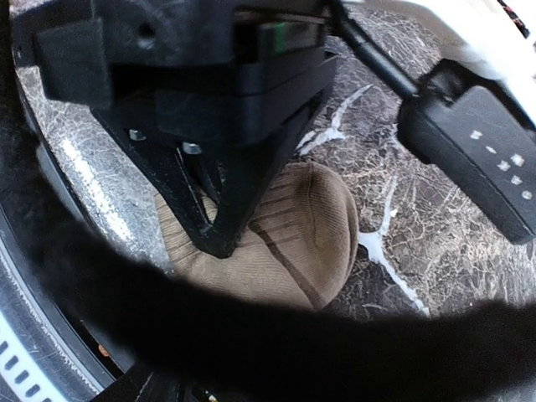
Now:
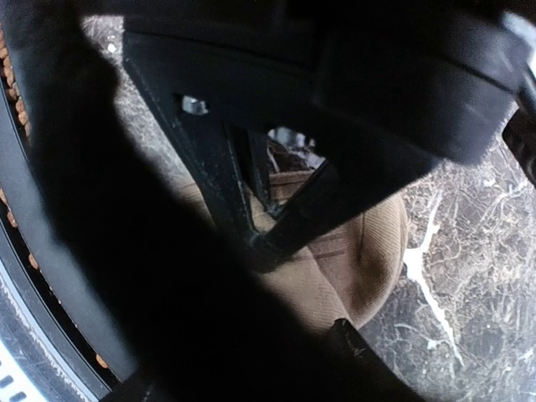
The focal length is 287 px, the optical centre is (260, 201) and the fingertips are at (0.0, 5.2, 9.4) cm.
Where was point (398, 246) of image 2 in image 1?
[345, 226]
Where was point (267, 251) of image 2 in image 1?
[215, 237]
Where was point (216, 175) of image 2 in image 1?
[167, 181]
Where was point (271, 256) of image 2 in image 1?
[219, 241]
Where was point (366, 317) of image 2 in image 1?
[328, 295]
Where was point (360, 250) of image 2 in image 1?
[314, 234]
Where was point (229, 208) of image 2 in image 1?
[183, 206]
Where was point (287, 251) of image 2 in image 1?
[229, 235]
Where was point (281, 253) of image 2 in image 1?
[226, 238]
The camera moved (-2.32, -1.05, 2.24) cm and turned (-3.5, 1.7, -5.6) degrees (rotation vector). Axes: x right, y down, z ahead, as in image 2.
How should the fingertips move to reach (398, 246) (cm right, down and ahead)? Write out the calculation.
Same point in image 1: (345, 226)
Lens distortion: too large to triangulate
Depth ≈ 11.6 cm
Right of the camera ≈ 6.1 cm
Down from the camera ≈ 2.0 cm
From the fingertips = (right, down, depth) - fingertips = (6.1, 2.0, 11.6) - (0.0, 5.2, 9.4) = (6.1, -3.2, 2.2) cm
Between the fingers? no
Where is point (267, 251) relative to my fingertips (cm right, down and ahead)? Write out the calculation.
Same point in image 1: (215, 237)
Lens distortion: small
Without the rotation = (215, 237) rotated by (3.5, -1.7, 5.6) degrees = (204, 215)
Disparity in x = 204 - 267 = -63 px
Pixels from centre = 204 - 260 = -56 px
Depth = (focal length × move right - pixels from centre × move ahead) / disparity = (287 × (-2.32) - (-56) × 2.24) / (-63) = (-665.84 - (-125.44)) / (-63) = -540.4 / (-63) = 8.6 cm
Right of the camera = (x - centre x) × depth / focal length = (267 - 260) × 8.6 / 287 = 0.2 cm
Down from the camera = (y - centre y) × depth / focal length = (251 - 201) × 8.6 / 287 = 1.5 cm
From the fingertips = (right, down, depth) - fingertips = (0.2, 1.5, 8.6) - (0.0, 5.2, 9.4) = (0.2, -3.7, -0.8) cm
Between the fingers? no
